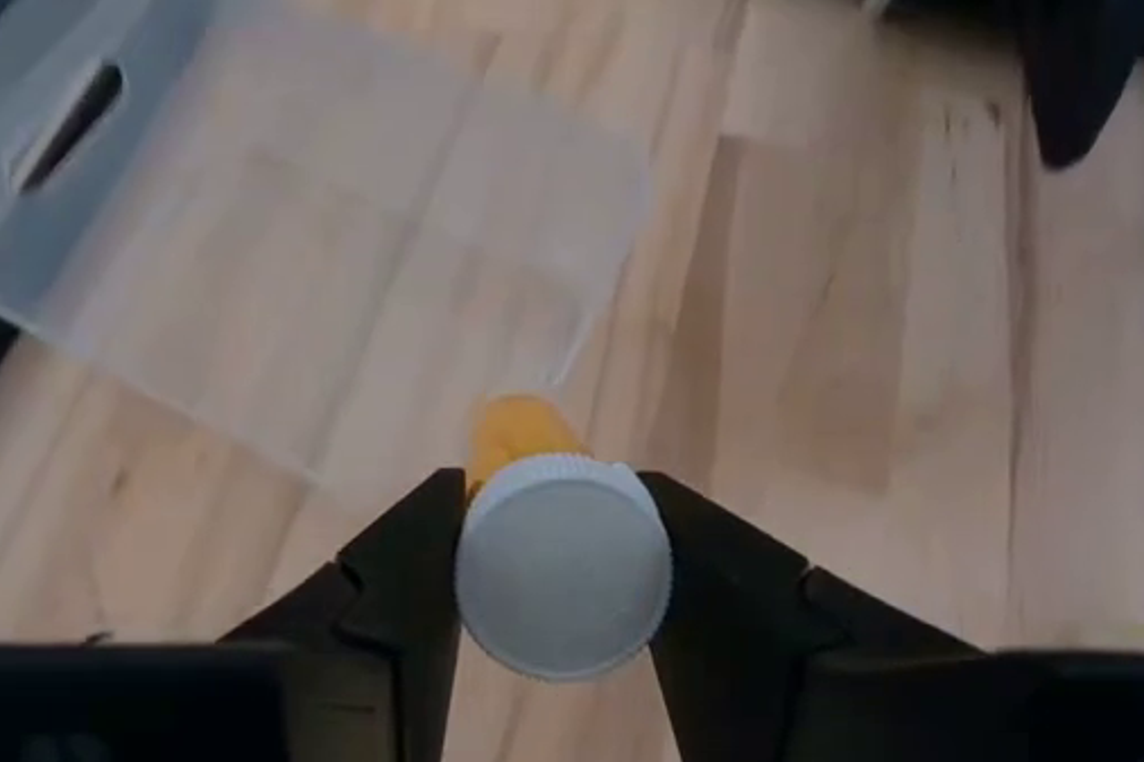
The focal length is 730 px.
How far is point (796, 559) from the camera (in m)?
0.077
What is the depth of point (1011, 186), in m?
0.335
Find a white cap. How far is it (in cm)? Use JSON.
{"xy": [564, 552], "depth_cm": 7.9}
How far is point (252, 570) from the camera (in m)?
0.252
